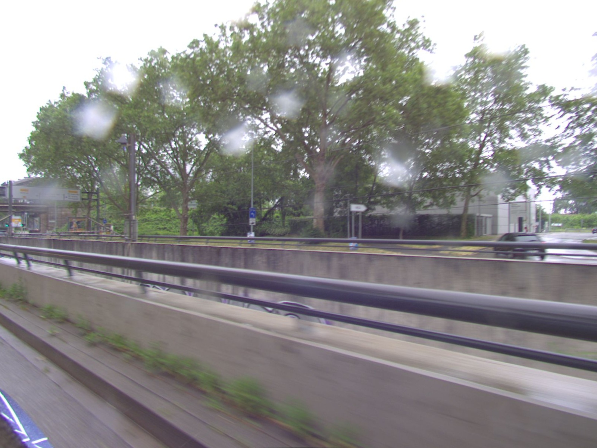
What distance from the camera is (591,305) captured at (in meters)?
7.50

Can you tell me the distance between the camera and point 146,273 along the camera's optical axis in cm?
2026

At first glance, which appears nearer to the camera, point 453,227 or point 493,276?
point 493,276

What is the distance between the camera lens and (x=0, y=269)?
27.0ft

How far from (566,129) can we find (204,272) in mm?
31507

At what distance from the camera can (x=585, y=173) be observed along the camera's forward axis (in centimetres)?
2786

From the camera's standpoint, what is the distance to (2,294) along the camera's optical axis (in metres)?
7.42

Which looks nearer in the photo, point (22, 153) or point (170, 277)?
point (170, 277)

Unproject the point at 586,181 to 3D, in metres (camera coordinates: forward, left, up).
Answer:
(27.58, -21.60, 3.12)

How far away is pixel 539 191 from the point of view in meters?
34.9

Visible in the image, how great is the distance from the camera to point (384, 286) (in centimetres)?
1071

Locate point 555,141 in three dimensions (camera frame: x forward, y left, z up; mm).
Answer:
(33756, -23569, 7357)

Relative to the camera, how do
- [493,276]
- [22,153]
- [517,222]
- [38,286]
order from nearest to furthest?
[38,286] < [493,276] < [517,222] < [22,153]

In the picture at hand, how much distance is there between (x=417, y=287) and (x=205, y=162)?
38989 millimetres

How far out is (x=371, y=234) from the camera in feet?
155

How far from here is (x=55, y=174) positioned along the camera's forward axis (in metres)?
52.2

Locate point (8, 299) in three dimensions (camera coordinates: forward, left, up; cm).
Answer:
(740, 569, -144)

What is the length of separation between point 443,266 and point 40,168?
63.6 metres

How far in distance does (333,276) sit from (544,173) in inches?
1238

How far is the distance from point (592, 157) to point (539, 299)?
30.7 meters

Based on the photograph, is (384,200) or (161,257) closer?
(161,257)

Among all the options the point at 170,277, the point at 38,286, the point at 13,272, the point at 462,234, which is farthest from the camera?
the point at 462,234

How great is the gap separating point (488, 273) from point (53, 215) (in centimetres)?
8856
